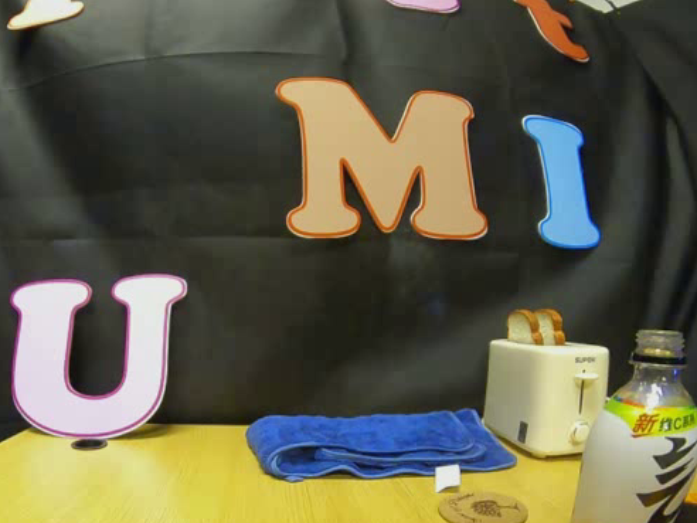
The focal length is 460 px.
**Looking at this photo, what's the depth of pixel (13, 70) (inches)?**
I'd estimate 26.2 inches.

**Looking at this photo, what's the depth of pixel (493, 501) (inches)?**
Close to 15.0 inches.

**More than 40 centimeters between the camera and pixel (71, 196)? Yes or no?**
yes

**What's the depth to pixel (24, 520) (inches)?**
10.1 inches or so.

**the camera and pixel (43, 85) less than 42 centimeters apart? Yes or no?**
no

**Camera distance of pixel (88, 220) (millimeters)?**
689 millimeters or so.

